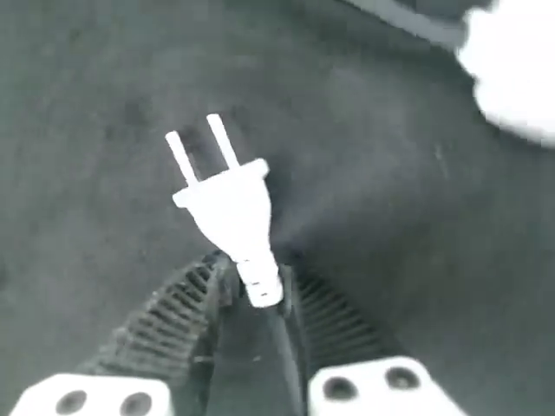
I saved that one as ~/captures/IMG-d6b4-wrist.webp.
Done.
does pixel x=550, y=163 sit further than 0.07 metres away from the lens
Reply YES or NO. YES.
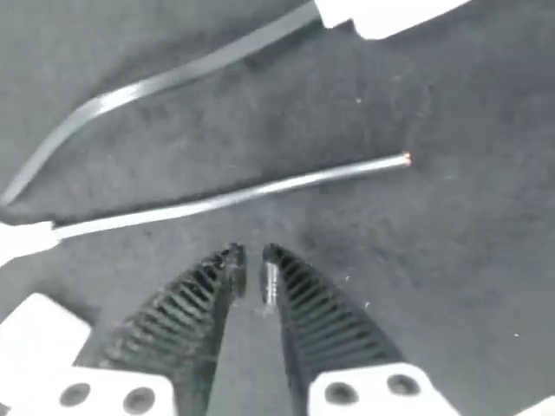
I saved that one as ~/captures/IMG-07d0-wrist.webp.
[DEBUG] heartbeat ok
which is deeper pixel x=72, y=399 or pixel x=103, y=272 Pixel x=103, y=272.
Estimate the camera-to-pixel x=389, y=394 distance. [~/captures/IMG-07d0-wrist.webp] Approx. 0.074 metres.
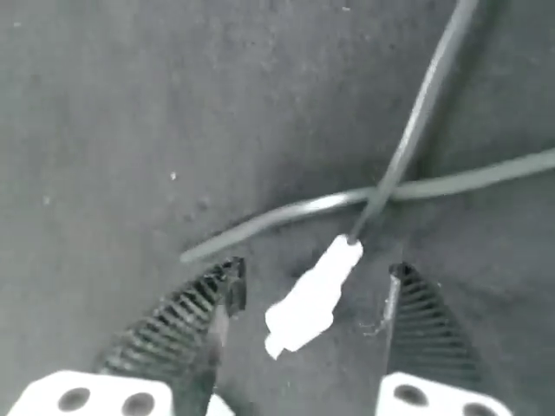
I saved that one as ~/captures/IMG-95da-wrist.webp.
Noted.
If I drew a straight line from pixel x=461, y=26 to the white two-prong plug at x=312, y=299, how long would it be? Approx. 0.092 metres.
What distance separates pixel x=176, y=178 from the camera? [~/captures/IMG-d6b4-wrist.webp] Approx. 0.115 metres.
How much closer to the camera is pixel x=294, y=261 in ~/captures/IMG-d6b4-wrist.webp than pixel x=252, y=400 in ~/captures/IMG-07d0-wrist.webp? 0.077 metres.
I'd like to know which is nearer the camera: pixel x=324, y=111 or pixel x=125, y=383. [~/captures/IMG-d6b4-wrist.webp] Pixel x=125, y=383.
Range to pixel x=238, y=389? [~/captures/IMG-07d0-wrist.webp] Approx. 0.194 metres.
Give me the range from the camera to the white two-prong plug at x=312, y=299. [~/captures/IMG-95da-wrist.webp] Approx. 0.130 metres.
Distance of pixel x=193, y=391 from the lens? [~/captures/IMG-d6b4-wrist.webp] Approx. 0.087 metres.
